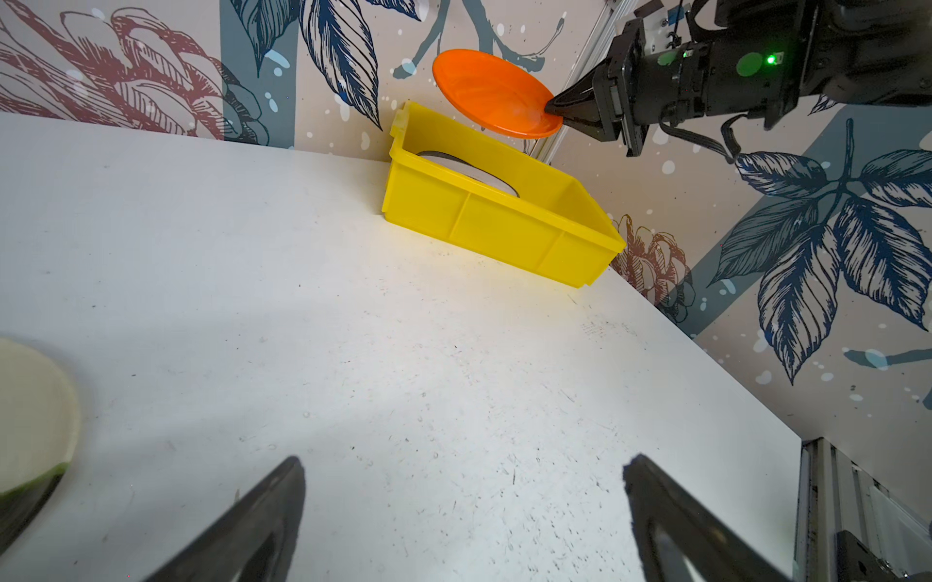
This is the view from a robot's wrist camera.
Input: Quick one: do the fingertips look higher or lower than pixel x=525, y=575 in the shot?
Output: higher
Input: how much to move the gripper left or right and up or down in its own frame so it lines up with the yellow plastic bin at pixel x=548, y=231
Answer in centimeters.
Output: 12.2 centimeters right, 6.0 centimeters down
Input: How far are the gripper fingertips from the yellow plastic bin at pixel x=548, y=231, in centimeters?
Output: 41.0 centimeters
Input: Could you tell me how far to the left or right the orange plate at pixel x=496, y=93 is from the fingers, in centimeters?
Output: 3.7 centimeters right
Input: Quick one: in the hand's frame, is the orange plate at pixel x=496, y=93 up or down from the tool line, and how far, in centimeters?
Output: 10.1 centimeters up
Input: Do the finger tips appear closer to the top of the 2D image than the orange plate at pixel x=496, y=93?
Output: no
